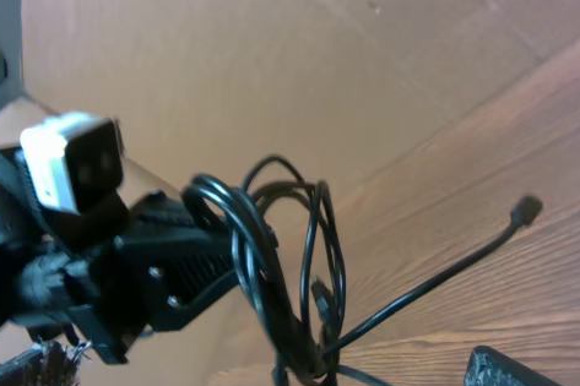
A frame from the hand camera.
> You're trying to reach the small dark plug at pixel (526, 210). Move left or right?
right
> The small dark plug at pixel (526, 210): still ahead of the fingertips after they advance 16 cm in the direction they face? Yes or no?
Yes
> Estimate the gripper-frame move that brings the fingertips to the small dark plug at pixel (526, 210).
26.8 cm to the right, 9.6 cm down, 31.8 cm forward
